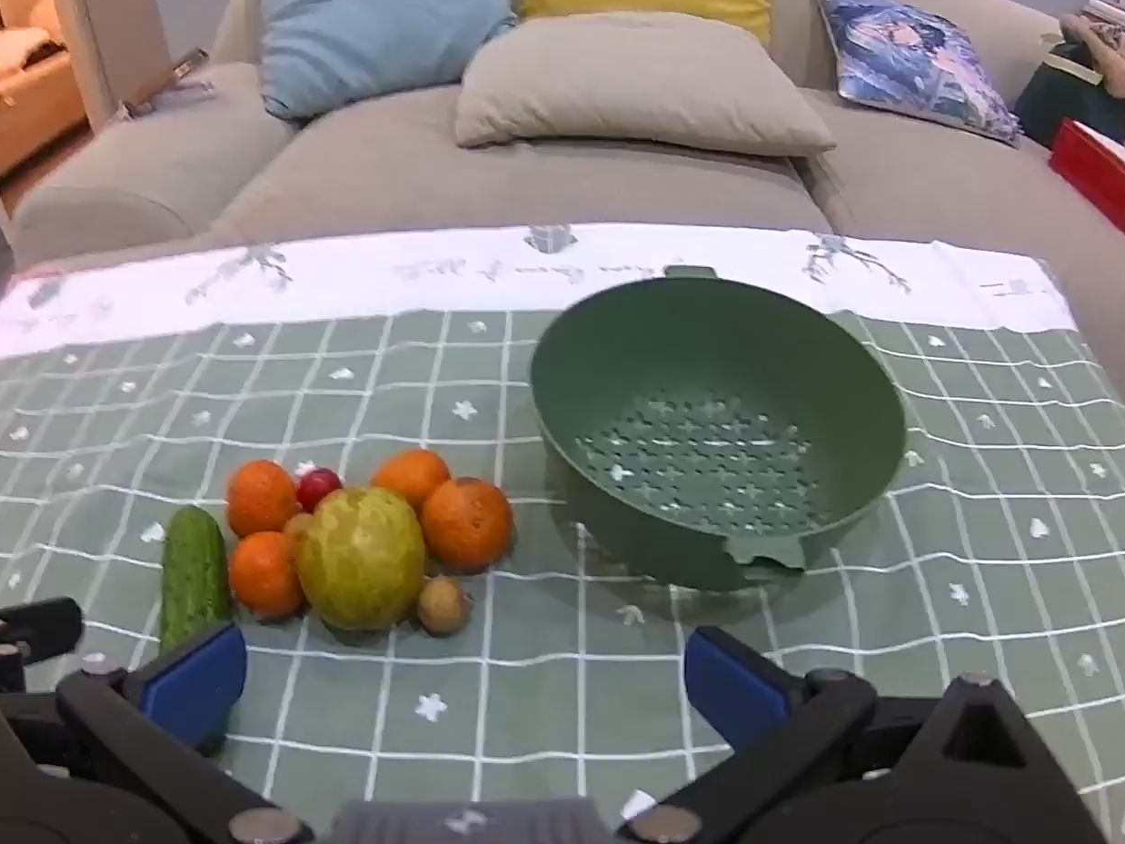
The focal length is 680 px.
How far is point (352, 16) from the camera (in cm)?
92.8
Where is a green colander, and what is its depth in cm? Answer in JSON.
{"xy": [721, 428], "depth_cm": 40.6}
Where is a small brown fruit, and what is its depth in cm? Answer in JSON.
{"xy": [443, 604], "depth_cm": 31.8}
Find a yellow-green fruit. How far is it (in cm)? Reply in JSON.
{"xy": [363, 551], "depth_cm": 29.9}
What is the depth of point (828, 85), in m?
0.985
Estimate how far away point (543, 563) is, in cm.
34.9
